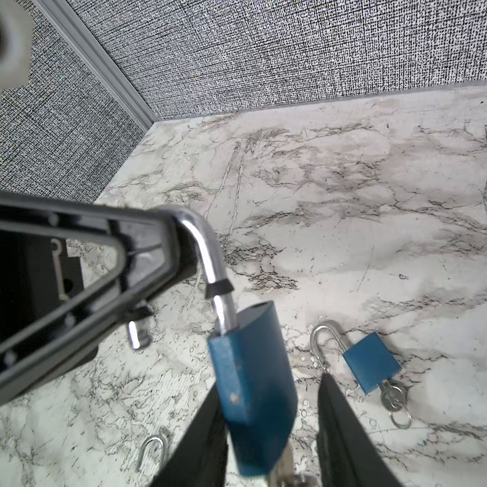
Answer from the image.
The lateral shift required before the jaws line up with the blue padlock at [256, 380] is 0.4 centimetres left.
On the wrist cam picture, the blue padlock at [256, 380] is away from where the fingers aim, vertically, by 2.1 centimetres up.
